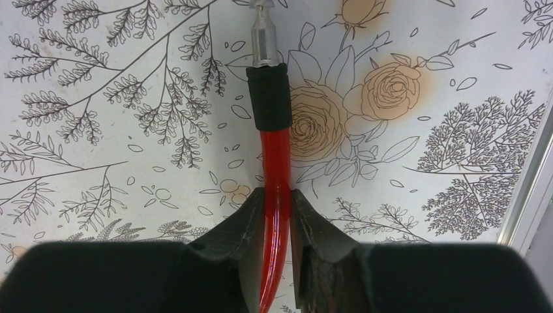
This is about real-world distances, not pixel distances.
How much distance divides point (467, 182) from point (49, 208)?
0.230 metres

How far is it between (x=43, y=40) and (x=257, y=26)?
0.088 meters

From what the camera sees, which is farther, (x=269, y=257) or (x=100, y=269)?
(x=269, y=257)

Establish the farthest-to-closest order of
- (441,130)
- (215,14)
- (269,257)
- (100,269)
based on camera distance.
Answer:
(269,257), (441,130), (215,14), (100,269)

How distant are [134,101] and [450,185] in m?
0.164

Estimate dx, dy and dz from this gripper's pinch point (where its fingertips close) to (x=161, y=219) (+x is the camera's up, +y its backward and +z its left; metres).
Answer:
(-0.016, -0.011, 0.066)

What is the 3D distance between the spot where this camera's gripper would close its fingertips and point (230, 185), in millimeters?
25

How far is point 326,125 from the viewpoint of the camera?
0.437ft

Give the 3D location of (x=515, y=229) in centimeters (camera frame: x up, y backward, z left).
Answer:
(-4.2, -16.7, -14.1)

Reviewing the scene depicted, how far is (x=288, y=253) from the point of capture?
0.174m

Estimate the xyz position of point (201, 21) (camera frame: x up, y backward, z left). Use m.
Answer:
(0.055, -0.111, 0.031)

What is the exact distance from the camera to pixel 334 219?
0.529 feet

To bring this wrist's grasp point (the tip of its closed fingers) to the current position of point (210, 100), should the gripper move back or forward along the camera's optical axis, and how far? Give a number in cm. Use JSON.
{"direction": "back", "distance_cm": 2.2}

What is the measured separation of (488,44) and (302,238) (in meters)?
0.111

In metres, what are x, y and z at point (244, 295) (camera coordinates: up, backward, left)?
(-0.033, -0.069, 0.008)

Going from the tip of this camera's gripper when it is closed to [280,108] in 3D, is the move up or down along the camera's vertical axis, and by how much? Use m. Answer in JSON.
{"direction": "up", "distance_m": 0.039}

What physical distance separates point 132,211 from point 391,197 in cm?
14.4

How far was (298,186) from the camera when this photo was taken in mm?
150

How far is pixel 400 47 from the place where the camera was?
0.382ft

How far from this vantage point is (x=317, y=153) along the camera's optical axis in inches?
5.53

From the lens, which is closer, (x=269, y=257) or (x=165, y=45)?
(x=165, y=45)

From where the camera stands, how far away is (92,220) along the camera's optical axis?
0.527ft

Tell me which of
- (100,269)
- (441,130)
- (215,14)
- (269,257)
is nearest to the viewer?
(100,269)

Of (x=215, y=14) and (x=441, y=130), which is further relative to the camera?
(x=441, y=130)

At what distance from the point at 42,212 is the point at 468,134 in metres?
0.231

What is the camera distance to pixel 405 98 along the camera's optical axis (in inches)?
5.00

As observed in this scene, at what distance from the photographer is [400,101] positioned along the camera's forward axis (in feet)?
0.419
